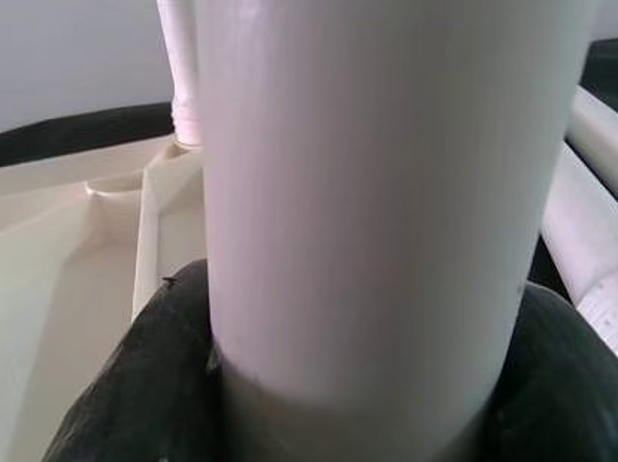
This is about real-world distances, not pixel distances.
Euclidean distance the point at <520, 421> to the point at <429, 291>: 1.9cm.
depth to the point at <520, 421>: 6.2cm.
the point at <541, 337> z-depth: 6.6cm.
estimated 3D distance, the point at <454, 407> to the point at <567, 321>: 1.7cm.
